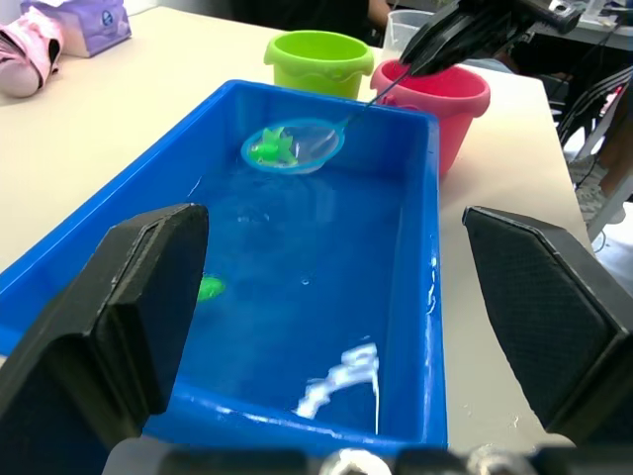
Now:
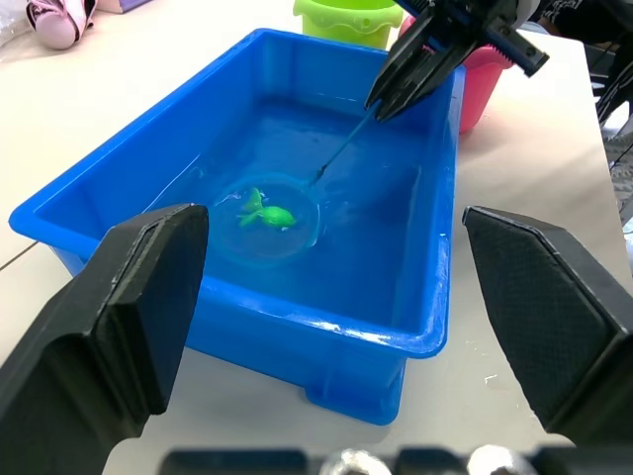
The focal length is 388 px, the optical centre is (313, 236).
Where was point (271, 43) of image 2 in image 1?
[244, 94]
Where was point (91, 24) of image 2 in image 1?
[56, 69]
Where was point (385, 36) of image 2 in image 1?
[356, 85]
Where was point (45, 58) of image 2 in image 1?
[4, 107]
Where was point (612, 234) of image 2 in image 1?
hidden
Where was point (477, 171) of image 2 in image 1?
[454, 217]
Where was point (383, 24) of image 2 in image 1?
[354, 73]
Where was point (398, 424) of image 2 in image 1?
out of view
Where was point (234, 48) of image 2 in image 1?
[206, 102]
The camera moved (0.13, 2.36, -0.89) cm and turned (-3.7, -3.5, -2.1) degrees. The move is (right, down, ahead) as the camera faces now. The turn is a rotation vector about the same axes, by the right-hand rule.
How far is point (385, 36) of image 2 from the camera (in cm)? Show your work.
In image 1: (356, 85)
Lens distortion: small
With the camera's turn undone = (356, 85) rotated by (3.7, 3.5, 2.1) degrees = (388, 56)
Disparity in y = 56 - 36 = 20 px
Pixels from centre = 56 - 236 = -180 px
Depth = (focal length * move down - pixels from centre * move ahead) / disparity = (388 * 2.36 - (-180) * (-0.89)) / 20 = (915.68 - 160.2) / 20 = 755.48 / 20 = 37.8 cm
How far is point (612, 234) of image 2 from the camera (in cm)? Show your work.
In image 1: hidden, so can't triangulate
Depth ≈ 29.0 cm
